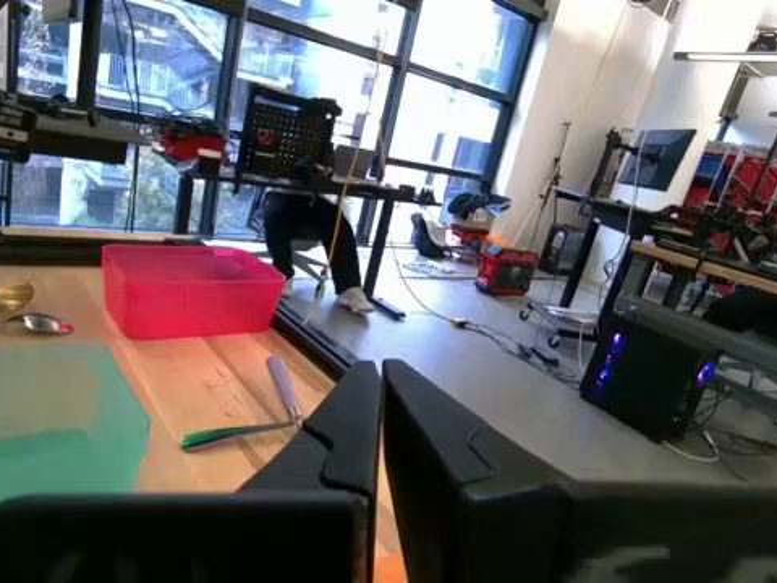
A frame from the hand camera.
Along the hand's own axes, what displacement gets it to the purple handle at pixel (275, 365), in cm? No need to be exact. left by 6 cm / down by 19 cm / forward by 36 cm
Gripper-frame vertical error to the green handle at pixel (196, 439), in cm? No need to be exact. down by 19 cm
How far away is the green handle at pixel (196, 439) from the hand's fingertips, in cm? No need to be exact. 33 cm
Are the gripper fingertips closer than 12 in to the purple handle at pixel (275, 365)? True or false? false
